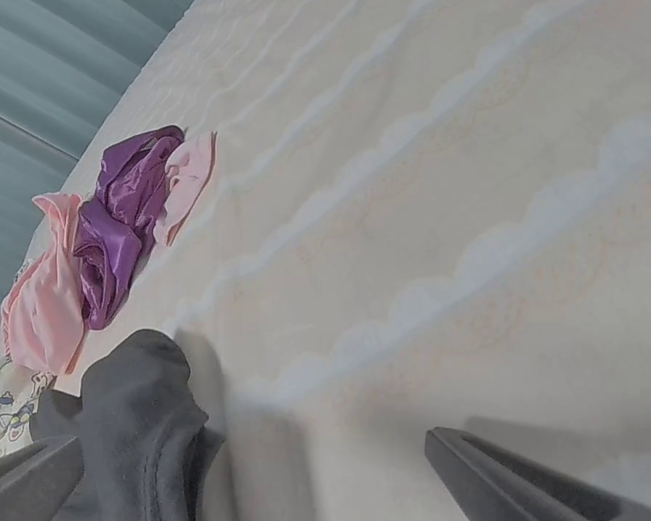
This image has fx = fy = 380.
the surface at x=583, y=311 depth estimate: 9.8 cm.
viewer distance to the surface at x=297, y=416: 14.5 cm.
the surface at x=205, y=177 depth value: 29.4 cm.
